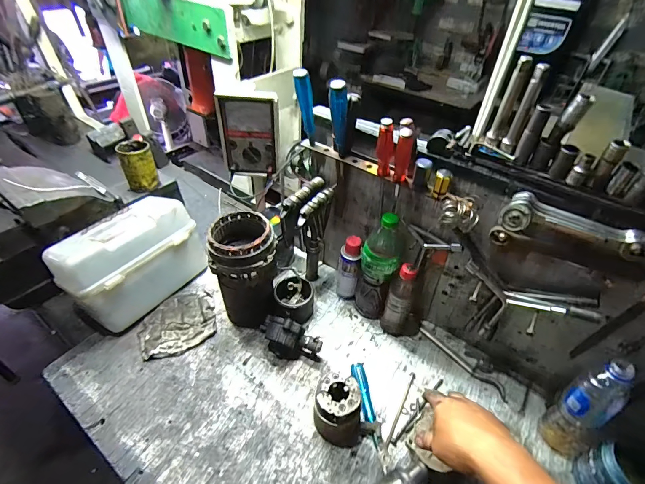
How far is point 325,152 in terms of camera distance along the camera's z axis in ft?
2.099

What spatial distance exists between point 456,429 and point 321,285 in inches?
19.15

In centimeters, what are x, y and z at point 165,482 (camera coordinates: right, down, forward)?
(-24.9, 38.1, 53.2)

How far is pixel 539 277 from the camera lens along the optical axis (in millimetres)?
538

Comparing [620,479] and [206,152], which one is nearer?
[620,479]

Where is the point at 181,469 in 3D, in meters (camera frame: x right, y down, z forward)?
(-0.230, 0.371, 0.549)

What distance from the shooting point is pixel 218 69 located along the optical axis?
102.5cm

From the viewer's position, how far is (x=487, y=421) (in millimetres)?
415

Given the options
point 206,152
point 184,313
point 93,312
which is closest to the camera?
point 93,312

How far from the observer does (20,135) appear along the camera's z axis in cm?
133.7

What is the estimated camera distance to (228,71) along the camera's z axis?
999 mm

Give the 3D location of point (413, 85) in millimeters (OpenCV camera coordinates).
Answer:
(713, -1219, 2623)

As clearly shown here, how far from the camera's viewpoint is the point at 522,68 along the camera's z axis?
1.347 ft

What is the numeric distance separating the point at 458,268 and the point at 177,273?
61.8cm

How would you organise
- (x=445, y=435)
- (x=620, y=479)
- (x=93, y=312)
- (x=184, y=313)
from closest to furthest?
1. (x=445, y=435)
2. (x=620, y=479)
3. (x=93, y=312)
4. (x=184, y=313)

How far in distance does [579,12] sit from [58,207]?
8.930 feet

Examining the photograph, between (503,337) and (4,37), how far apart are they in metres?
1.789

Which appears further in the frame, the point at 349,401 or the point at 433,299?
the point at 433,299

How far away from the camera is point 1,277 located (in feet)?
2.269

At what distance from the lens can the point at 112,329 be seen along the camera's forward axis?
70.5 cm

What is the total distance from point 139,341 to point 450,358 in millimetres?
656

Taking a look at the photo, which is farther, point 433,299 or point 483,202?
point 433,299

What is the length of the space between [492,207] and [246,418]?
55.7cm
